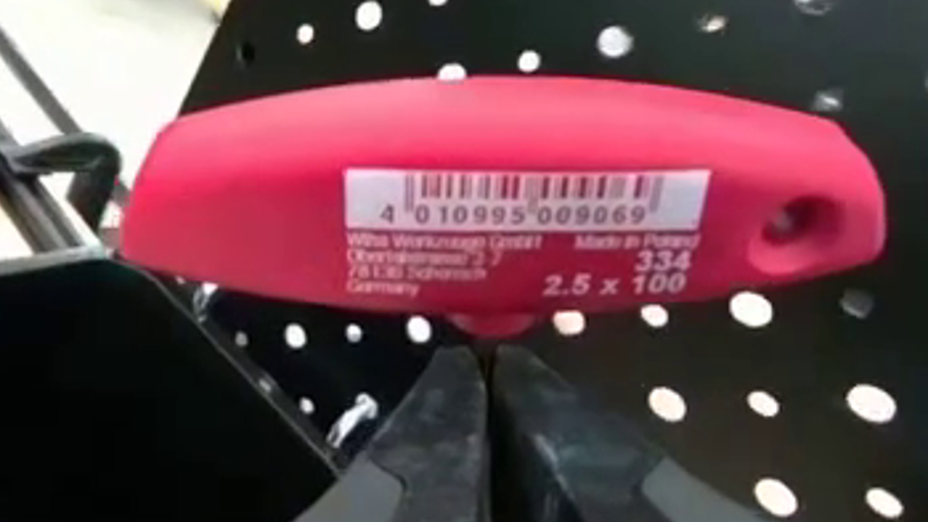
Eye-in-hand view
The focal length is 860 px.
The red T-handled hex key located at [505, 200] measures twenty-seven millimetres across.
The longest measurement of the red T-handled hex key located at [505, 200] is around seventy-seven millimetres.
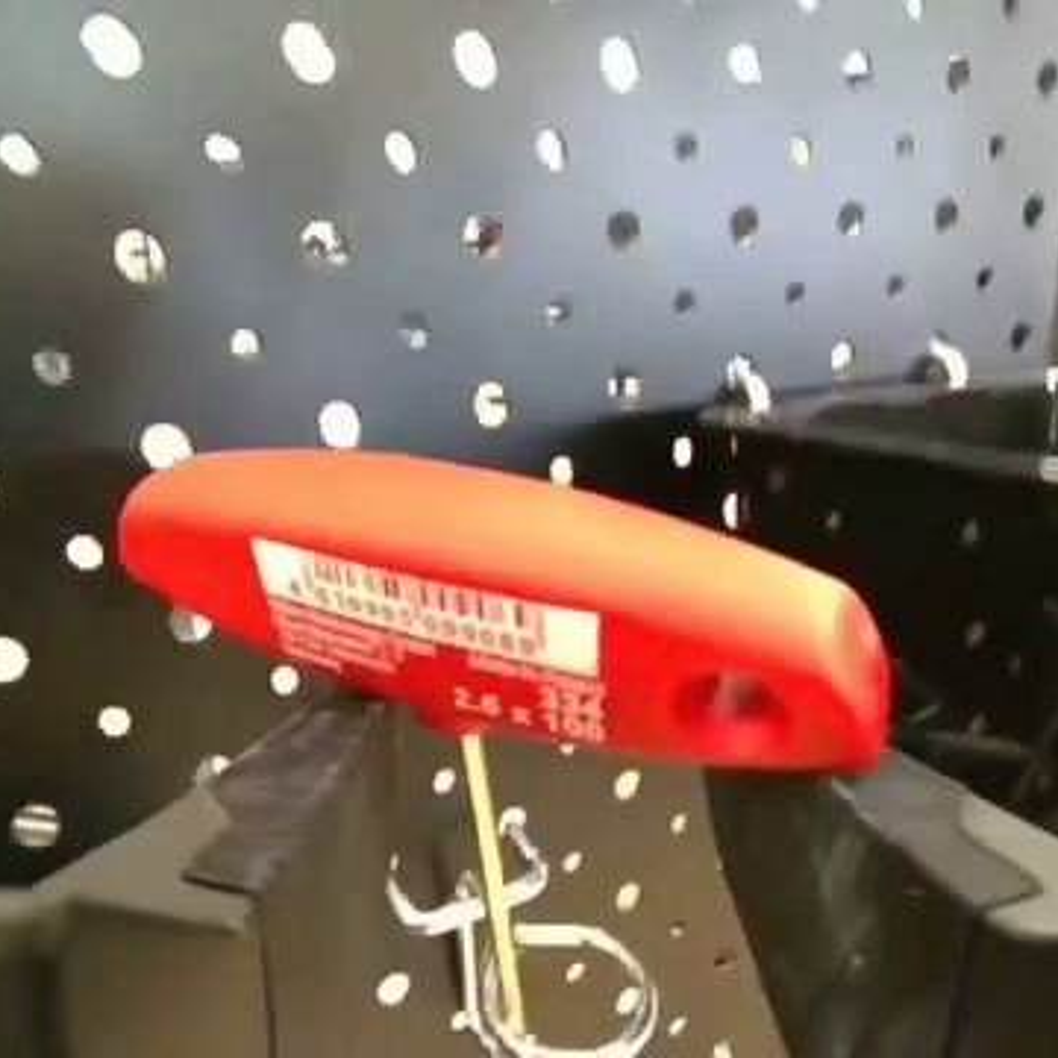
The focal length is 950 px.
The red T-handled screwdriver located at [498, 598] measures twenty-four millimetres across.
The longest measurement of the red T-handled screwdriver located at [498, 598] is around seventy-one millimetres.
